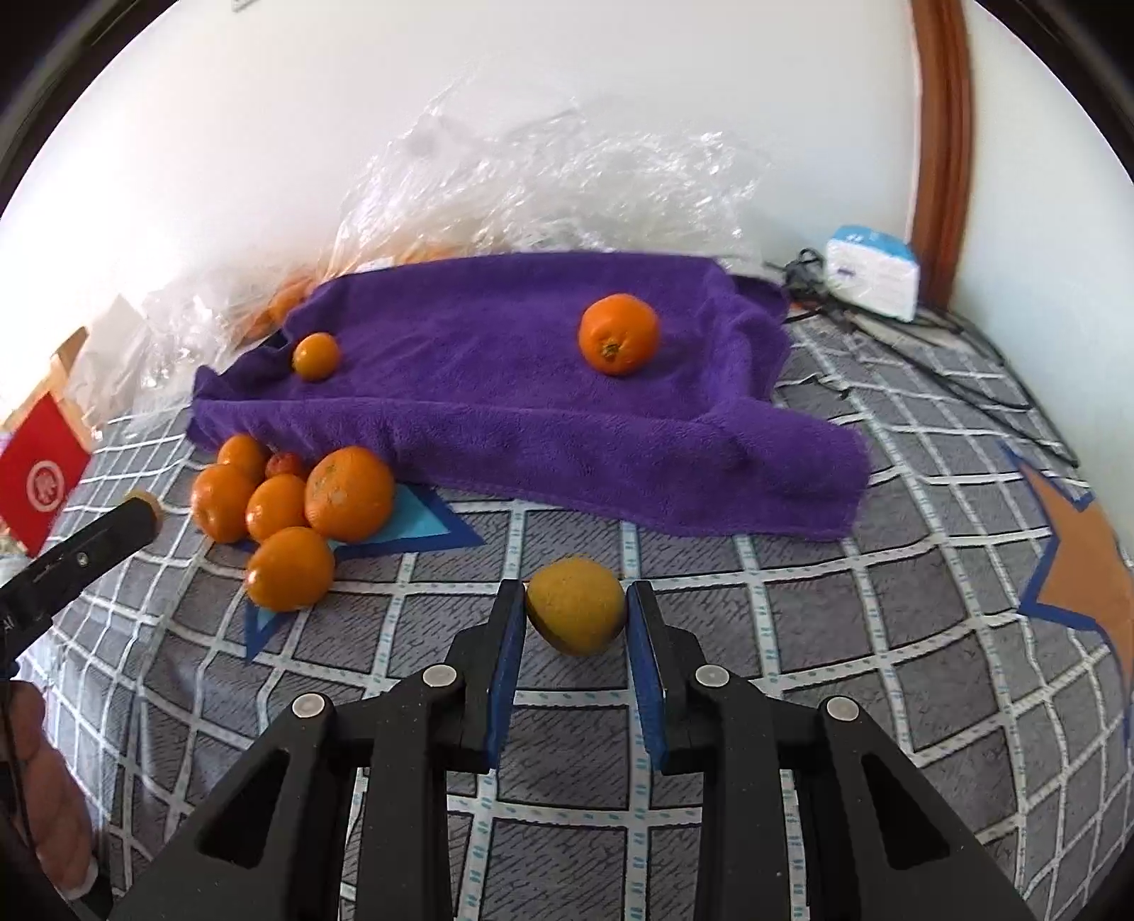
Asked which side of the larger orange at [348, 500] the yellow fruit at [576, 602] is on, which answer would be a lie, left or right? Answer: left
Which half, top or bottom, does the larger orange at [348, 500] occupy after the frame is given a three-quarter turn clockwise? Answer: bottom
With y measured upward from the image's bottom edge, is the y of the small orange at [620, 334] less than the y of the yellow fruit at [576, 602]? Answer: no
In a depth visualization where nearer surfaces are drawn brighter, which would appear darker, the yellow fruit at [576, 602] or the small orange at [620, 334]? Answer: the small orange
